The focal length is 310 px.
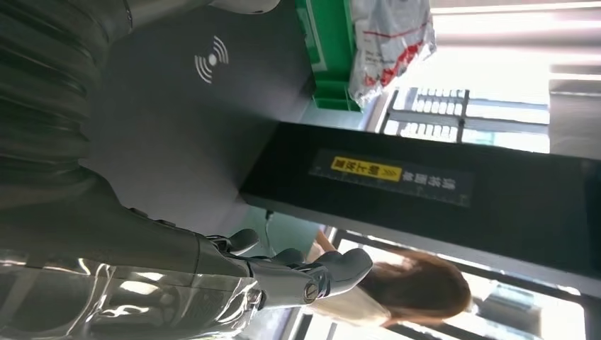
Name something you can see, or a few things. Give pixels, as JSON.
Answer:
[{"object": "basket", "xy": [327, 57]}, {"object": "package", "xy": [390, 36]}]

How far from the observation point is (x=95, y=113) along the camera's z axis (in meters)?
0.249
